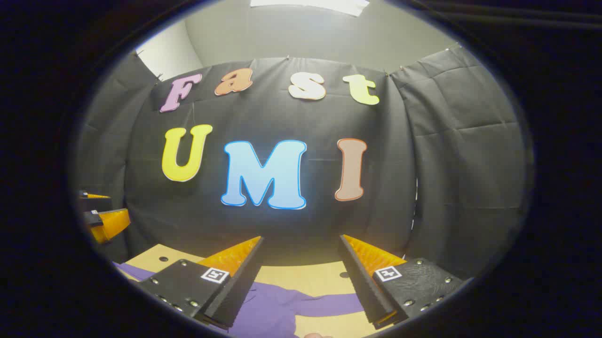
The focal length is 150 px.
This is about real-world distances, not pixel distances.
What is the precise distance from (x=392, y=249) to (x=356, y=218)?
0.312 meters

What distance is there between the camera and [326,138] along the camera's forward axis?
0.686 metres

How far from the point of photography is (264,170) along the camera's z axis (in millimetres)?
631

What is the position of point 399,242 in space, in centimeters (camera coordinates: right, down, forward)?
(52.8, 43.2, 61.1)

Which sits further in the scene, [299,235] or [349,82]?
[349,82]

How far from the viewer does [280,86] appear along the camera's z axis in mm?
717

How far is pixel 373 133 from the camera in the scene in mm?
728

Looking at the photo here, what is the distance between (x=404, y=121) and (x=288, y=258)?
107.4 centimetres

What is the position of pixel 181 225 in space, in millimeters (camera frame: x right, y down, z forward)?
(-614, 303, 546)

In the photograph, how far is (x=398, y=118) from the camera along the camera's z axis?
2.314ft

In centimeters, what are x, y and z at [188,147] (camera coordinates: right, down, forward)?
(-59.4, -15.4, 62.2)

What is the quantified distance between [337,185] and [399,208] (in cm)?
36.8

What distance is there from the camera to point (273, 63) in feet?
2.466

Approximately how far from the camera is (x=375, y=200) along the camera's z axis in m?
0.684

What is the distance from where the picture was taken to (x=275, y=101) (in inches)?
27.50

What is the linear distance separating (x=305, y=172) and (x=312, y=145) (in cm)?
14.2

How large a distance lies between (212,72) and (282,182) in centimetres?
101.1

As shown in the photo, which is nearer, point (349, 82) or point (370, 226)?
point (370, 226)

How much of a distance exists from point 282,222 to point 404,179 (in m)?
0.652

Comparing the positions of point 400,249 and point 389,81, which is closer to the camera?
point 400,249

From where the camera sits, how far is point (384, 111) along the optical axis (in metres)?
0.738
